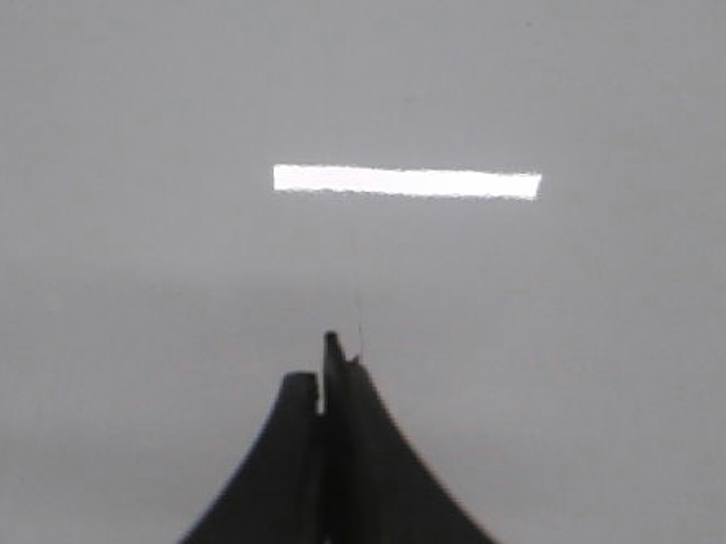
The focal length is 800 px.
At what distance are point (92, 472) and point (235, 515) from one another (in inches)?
10.71

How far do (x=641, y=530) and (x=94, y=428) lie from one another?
0.707 feet

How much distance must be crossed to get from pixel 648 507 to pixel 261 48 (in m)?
0.231

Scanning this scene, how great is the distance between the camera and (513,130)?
318 mm

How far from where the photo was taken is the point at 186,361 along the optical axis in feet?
1.050

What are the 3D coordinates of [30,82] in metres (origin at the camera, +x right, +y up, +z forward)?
(-0.133, 0.076, 0.314)

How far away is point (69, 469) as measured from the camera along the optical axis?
0.327m

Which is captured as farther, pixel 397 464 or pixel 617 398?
pixel 617 398

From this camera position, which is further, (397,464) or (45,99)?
(45,99)

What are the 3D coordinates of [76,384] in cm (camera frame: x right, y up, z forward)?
(-11.5, -4.5, 32.3)

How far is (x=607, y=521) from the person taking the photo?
0.324 m

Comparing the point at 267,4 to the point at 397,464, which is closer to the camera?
the point at 397,464

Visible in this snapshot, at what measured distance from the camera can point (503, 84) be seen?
0.318 meters

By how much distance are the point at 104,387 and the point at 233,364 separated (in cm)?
5.3

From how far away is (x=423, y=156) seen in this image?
1.039ft

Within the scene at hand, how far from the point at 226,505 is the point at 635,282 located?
268 millimetres

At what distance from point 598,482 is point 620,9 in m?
0.184

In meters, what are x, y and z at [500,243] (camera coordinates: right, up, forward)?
(0.054, 0.011, 0.319)

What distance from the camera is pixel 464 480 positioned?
0.323 meters

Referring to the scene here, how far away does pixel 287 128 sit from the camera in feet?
1.034

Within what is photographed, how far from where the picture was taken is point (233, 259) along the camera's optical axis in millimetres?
317
